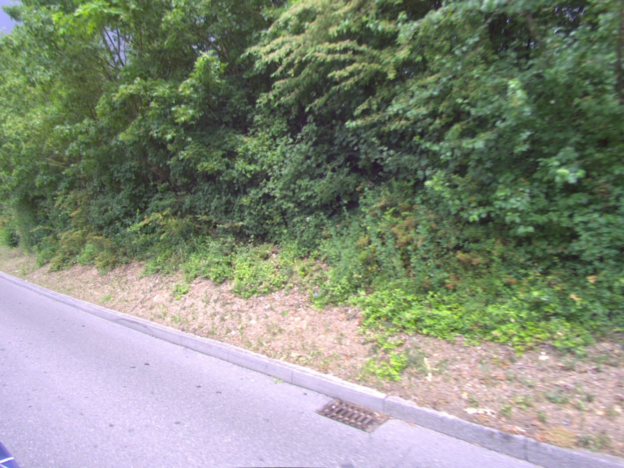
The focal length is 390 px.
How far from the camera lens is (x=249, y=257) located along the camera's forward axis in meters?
6.20

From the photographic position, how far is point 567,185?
3765 millimetres

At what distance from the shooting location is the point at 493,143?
3.92 metres

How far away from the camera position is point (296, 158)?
232 inches

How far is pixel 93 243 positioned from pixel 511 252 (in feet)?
32.3

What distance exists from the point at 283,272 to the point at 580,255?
3.35 metres

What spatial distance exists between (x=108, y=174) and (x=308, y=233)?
5.61 metres

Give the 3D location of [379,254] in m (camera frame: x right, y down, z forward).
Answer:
(0.81, 0.24, 4.81)

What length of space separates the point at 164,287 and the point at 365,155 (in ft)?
13.5

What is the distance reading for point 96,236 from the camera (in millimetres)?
10488

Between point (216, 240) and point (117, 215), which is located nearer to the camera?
point (216, 240)

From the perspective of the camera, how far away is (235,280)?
5970 mm

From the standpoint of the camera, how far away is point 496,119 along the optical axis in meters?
4.24

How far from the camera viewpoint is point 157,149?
7.40 m

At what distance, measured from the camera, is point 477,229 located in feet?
13.7

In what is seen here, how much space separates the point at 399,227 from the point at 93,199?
30.1 ft

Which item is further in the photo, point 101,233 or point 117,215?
point 101,233

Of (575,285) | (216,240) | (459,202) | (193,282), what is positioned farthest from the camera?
(216,240)

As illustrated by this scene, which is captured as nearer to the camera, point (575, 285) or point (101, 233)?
point (575, 285)

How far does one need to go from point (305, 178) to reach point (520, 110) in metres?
3.04

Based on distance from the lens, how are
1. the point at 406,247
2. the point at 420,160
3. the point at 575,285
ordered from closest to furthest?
1. the point at 575,285
2. the point at 406,247
3. the point at 420,160

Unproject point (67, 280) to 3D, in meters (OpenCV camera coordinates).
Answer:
(-6.32, 1.17, 9.61)

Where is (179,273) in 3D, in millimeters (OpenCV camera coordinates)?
(-2462, 716, 7054)
